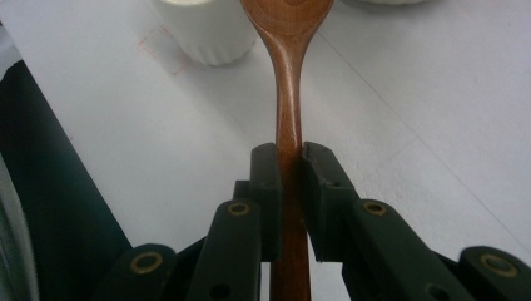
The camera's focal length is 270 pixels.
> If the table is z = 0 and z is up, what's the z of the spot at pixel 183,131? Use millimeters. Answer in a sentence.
Its height is 0 mm.
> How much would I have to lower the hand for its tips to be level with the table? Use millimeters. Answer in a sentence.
The drop is 75 mm.
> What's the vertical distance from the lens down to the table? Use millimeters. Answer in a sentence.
It's 187 mm up.
